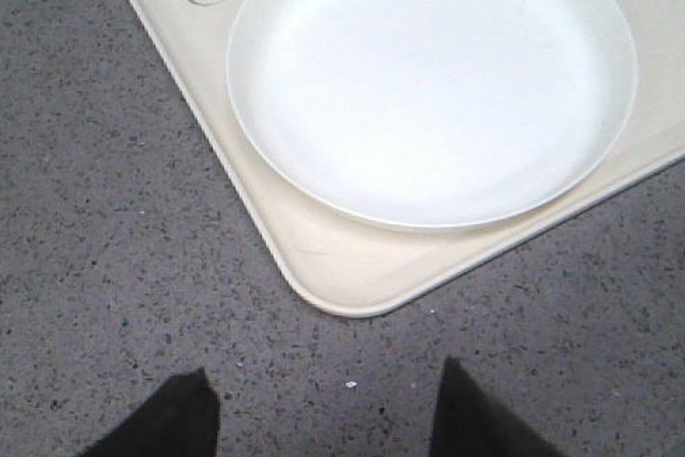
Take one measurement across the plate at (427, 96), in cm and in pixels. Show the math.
True span ~ 17.9 cm
Edges: (230, 96), (633, 96)
Span in pixels = 633 - 230 = 403 px
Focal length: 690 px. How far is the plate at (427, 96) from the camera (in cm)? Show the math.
Depth = focal length * true span / span in pixels = 690 * 17.9 / 403 = 30.6 cm
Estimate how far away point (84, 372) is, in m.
0.277
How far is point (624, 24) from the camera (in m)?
0.321
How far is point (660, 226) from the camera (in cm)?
29.2
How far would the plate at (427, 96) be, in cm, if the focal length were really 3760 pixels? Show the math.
Depth = focal length * true span / span in pixels = 3760 * 17.9 / 403 = 167.0 cm
